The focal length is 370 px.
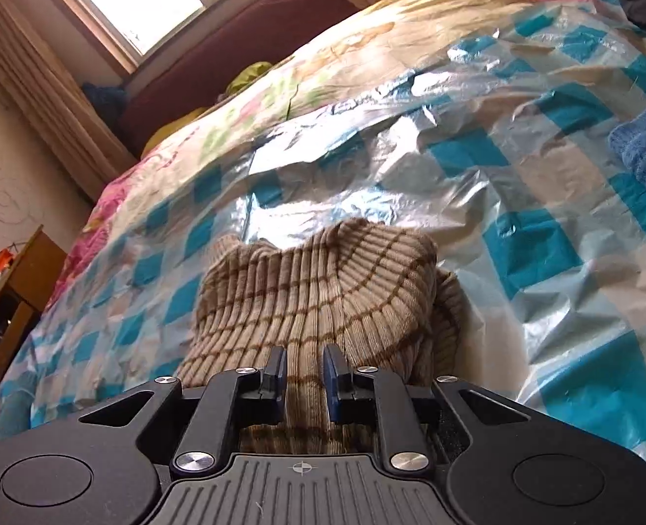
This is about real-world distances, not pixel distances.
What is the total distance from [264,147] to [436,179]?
0.307 meters

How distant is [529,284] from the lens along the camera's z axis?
0.181 m

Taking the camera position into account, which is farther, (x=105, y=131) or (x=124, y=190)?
(x=105, y=131)

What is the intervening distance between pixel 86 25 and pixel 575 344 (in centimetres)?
271.8

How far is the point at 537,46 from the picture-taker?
0.320m

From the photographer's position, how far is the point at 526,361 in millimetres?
154

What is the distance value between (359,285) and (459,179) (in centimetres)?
12.6

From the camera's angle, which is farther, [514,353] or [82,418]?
[514,353]

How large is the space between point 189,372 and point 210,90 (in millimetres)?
2081

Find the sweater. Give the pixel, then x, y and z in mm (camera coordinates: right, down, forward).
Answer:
[318, 280], at (-3, 11, 225)

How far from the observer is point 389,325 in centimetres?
16.5

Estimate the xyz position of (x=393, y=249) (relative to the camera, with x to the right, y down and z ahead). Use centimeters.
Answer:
(3.9, -0.7, 20.1)

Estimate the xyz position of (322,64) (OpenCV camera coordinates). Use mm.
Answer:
(3, -438, 726)

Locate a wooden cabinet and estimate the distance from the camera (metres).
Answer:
(9,300), 1.100 metres

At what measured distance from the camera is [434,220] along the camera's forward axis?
256 millimetres

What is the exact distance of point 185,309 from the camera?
368 millimetres

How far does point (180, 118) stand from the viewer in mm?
1987

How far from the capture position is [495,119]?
0.919 feet

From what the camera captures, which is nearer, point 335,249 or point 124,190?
point 335,249
